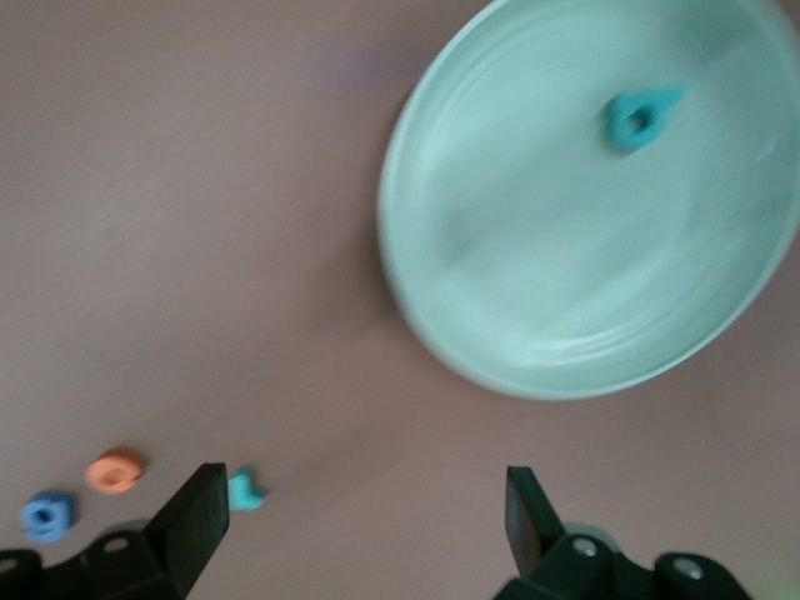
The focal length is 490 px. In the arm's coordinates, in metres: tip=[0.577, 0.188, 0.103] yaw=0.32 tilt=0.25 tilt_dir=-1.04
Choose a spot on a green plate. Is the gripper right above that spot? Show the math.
Green plate: pixel (500, 339)
Spot straight below the gripper: (370, 340)
Gap right in the image ≈ 0.071 m
Gap up in the image ≈ 0.002 m
Image right, in the arm's axes = (cos(yaw), sin(yaw)) = (cos(0.32), sin(0.32)) = (0.949, 0.315)
Image up, in the arm's axes = (-sin(yaw), cos(yaw)) = (-0.315, 0.949)
Move = gap right · image right + gap up · image up = 0.071 · (0.949, 0.315) + 0.002 · (-0.315, 0.949) = (0.067, 0.024) m
New position = tip + move = (0.577, 0.188) + (0.067, 0.024) = (0.644, 0.212) m
Distance to move = √(0.067² + 0.024²) = 0.071 m
Lined up (within 0.02 m)? 0.071 ≥ 0.02, so no
